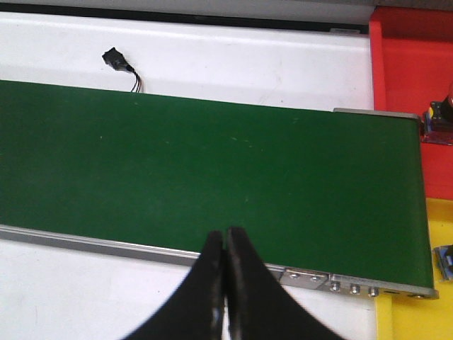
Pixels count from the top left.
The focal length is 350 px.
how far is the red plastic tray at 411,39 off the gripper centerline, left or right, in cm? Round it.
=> Right by 23 centimeters.
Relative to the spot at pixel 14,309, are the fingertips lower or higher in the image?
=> Higher.
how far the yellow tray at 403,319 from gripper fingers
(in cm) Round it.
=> Around 27 centimeters.
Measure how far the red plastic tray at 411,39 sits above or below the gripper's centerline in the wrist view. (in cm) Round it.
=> Up by 6 centimeters.
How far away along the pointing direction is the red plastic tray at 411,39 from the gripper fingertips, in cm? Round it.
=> Around 38 centimeters.
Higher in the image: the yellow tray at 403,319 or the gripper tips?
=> The gripper tips.
